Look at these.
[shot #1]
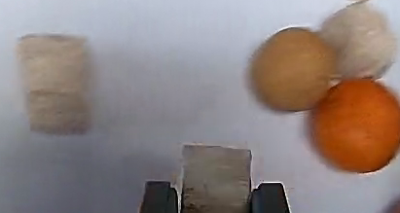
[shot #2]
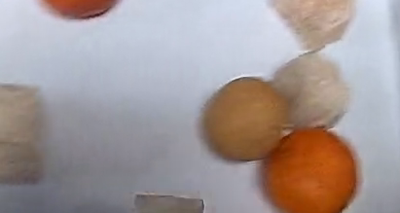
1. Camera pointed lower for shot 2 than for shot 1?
no
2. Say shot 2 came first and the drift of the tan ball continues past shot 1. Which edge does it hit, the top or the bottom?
the top
